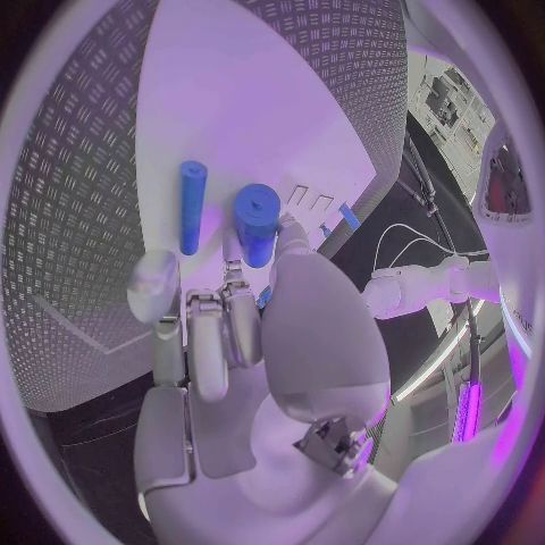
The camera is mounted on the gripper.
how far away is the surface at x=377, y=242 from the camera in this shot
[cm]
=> 64.3
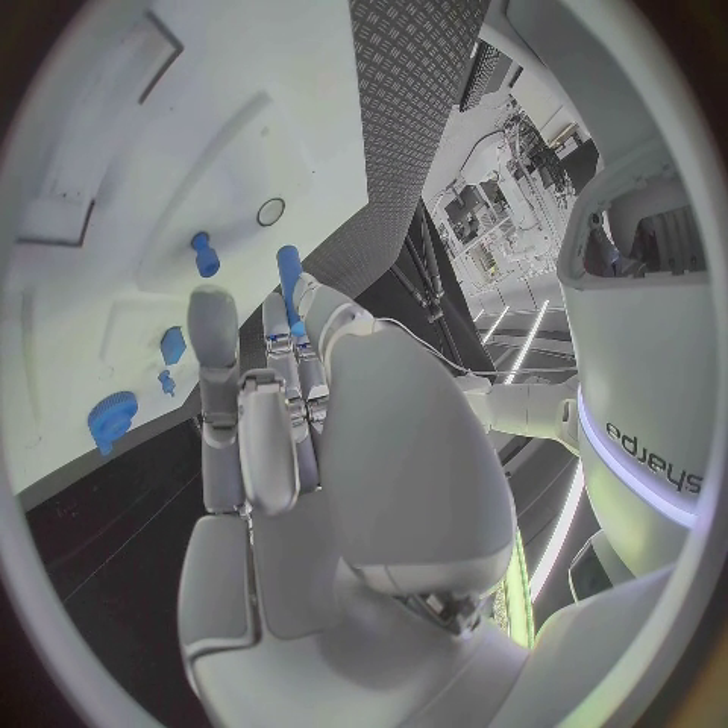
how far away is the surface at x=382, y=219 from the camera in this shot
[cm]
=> 27.6
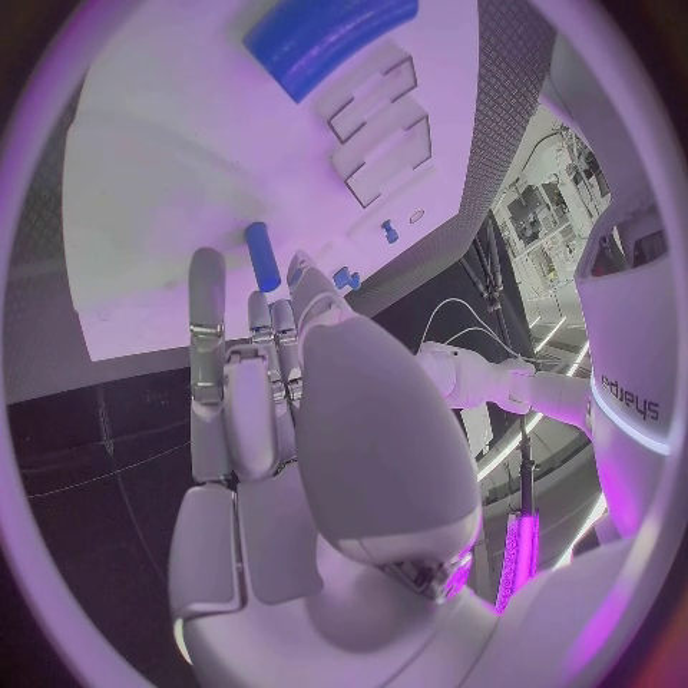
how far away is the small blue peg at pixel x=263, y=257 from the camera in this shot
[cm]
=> 11.7
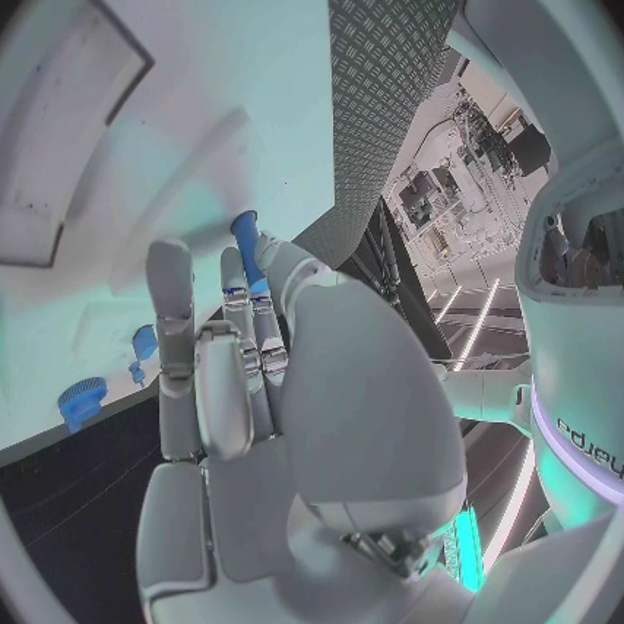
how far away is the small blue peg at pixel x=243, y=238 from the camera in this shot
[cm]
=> 12.1
